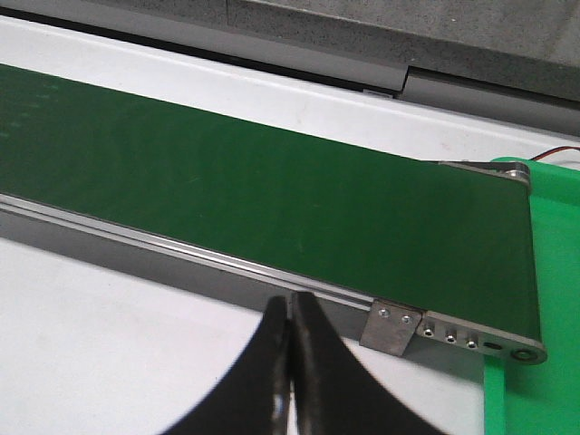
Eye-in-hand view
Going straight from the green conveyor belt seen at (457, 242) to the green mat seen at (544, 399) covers 5.0 inches.
